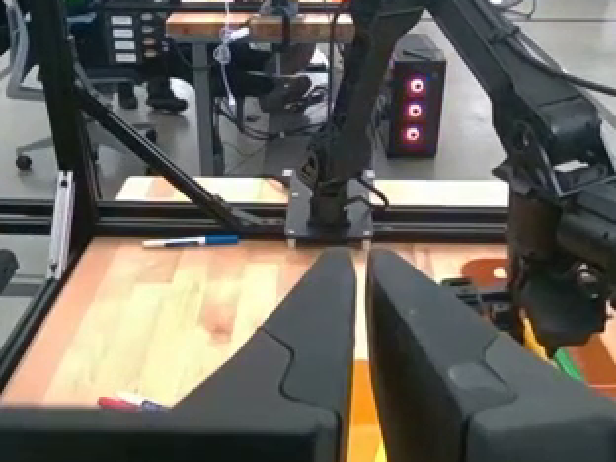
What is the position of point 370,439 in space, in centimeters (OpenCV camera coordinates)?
(6.0, 20.1, 64.0)

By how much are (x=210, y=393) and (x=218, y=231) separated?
2.800 feet

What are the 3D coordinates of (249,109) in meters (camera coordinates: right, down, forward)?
(-0.234, -0.489, 2.553)

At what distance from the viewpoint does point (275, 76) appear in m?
2.112

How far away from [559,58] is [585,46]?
35.8cm

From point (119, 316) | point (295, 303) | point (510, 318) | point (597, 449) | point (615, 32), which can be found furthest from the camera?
point (615, 32)

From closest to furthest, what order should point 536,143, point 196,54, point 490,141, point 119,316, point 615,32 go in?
point 536,143 < point 119,316 < point 196,54 < point 490,141 < point 615,32

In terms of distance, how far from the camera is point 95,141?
93.6 cm

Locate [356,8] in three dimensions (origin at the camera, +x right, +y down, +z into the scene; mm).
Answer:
(53, -245, 694)

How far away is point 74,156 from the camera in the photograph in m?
0.834

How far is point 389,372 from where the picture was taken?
0.297 ft

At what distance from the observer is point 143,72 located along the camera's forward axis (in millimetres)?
2118

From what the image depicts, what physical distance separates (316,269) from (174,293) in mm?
743

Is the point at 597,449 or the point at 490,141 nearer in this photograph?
the point at 597,449

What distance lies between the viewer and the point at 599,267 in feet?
1.730

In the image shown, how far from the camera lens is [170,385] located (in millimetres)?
687

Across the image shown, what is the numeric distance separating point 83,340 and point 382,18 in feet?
1.607

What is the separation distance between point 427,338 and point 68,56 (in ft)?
2.595

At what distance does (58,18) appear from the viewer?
741 millimetres

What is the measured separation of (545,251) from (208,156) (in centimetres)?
171.8

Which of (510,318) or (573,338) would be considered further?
(510,318)

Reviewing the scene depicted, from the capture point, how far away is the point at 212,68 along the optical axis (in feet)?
6.736

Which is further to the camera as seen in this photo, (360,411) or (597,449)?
(360,411)
